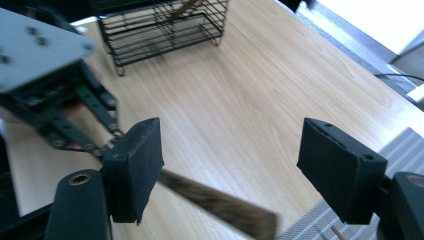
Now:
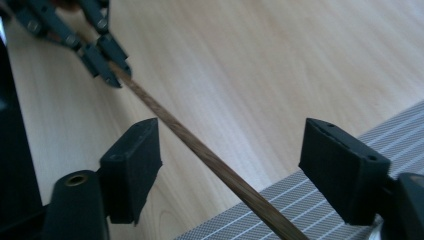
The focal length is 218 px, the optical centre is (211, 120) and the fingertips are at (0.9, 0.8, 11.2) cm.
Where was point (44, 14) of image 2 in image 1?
[66, 130]
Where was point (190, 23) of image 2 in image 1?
[175, 101]
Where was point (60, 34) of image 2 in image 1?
[79, 142]
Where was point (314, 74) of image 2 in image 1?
[285, 139]
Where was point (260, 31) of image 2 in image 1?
[236, 104]
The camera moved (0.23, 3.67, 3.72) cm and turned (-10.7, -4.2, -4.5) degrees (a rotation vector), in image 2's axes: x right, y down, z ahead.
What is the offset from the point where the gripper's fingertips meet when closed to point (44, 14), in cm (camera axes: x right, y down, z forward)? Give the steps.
Same point in image 1: (66, 130)
Lens distortion: small
Without the rotation = (66, 130) rotated by (10.7, 4.2, 4.5) degrees = (88, 79)
Parallax in y = 79 - 14 = 65 px
Pixels from centre = 79 - 120 = -41 px
Depth = (focal length * move down - pixels from centre * move ahead) / parallax = (218 * 3.67 - (-41) * 3.72) / 65 = (800.06 - (-152.52)) / 65 = 952.58 / 65 = 14.7 cm
Right of the camera = (x - centre x) * depth / focal length = (44 - 211) * 14.7 / 218 = -11.3 cm
Down from the camera = (y - centre y) * depth / focal length = (14 - 120) * 14.7 / 218 = -7.1 cm
From the fingertips = (right, down, depth) - fingertips = (-11.3, -7.1, 14.7) - (0.9, 0.8, 11.2) = (-12.2, -7.9, 3.5) cm
Would closing now pinch that exact spot? no
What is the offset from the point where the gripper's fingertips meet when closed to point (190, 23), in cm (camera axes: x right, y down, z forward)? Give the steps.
Same point in image 1: (175, 101)
Lens distortion: small
Without the rotation = (175, 101) rotated by (10.7, 4.2, 4.5) degrees = (194, 57)
Parallax in y = 57 - 23 = 34 px
Pixels from centre = 57 - 120 = -63 px
Depth = (focal length * move down - pixels from centre * move ahead) / parallax = (218 * 3.67 - (-63) * 3.72) / 34 = (800.06 - (-234.36)) / 34 = 1034.42 / 34 = 30.4 cm
Right of the camera = (x - centre x) * depth / focal length = (190 - 211) * 30.4 / 218 = -2.9 cm
Down from the camera = (y - centre y) * depth / focal length = (23 - 120) * 30.4 / 218 = -13.5 cm
From the fingertips = (right, down, depth) - fingertips = (-2.9, -13.5, 30.4) - (0.9, 0.8, 11.2) = (-3.8, -14.3, 19.2) cm
Would closing now pinch that exact spot? no
